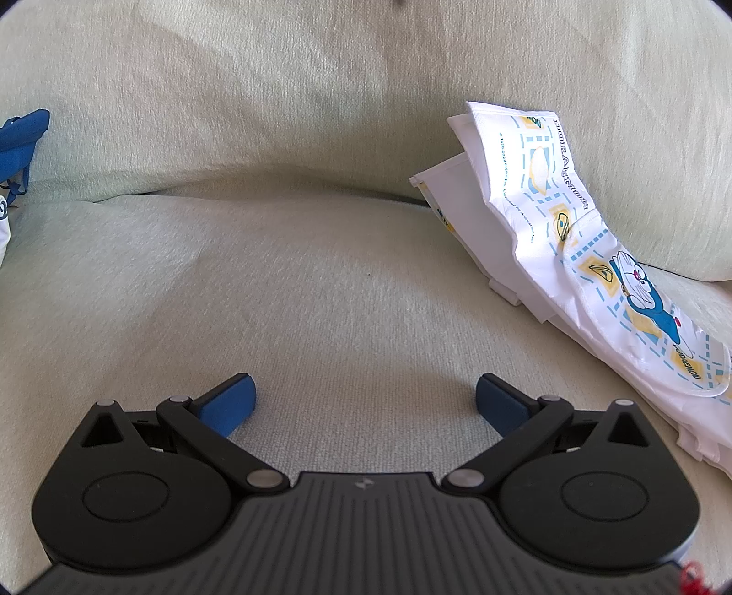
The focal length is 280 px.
Q: Say the depth of the spot at 377,260. In centimeters, please. Answer in JSON.
A: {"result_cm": 21.1}
Q: How far does the camera sit from the spot at 446,435, in centimeters? Answer in JSON.
A: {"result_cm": 12.2}
Q: So how far away from us is the spot at 318,327 in this picture, in centimeters? Answer in JSON.
A: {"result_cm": 16.2}
Q: I need to know: is the spot at 234,153 nearer the camera than the spot at 332,263 is? Answer in JSON.
A: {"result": false}
